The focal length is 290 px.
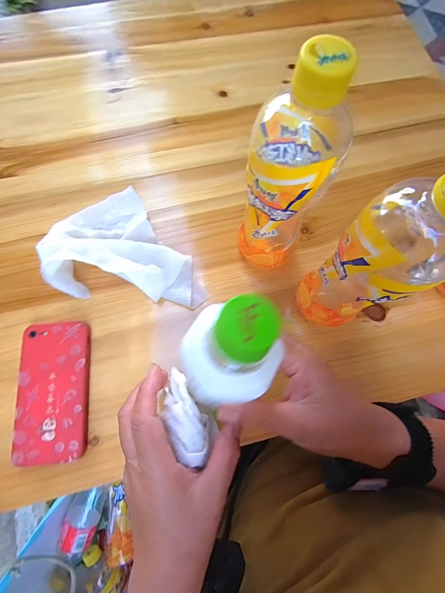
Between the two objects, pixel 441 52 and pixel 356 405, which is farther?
pixel 441 52

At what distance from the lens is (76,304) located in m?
0.33

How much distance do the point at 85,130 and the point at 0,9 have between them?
1.40m

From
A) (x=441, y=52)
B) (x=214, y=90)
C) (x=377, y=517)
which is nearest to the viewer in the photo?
(x=377, y=517)

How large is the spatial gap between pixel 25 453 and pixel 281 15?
27.77 inches

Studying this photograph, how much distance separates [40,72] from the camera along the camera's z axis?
420 millimetres

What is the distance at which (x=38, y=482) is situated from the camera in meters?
0.28

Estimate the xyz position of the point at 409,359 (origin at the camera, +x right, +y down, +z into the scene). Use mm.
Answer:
(210, 71, 327)

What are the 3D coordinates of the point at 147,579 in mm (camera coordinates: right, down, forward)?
(-50, 188, 193)

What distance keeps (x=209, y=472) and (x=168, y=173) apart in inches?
13.57

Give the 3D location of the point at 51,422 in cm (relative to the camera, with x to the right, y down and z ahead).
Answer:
(-17.0, 12.6, 28.8)

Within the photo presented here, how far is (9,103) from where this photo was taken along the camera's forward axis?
0.40m

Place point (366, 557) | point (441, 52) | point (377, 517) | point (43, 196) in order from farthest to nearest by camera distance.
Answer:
1. point (441, 52)
2. point (43, 196)
3. point (377, 517)
4. point (366, 557)

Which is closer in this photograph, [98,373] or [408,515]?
[408,515]

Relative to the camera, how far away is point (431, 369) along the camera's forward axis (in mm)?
327

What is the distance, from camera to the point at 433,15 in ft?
3.38

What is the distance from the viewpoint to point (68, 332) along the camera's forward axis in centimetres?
31.3

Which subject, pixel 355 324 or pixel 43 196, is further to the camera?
pixel 43 196

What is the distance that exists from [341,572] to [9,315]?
0.39 meters

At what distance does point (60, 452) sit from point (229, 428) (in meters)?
0.18

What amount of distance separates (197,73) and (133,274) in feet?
1.09

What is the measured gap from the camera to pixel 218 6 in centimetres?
46.7

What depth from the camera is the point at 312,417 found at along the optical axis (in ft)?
0.67
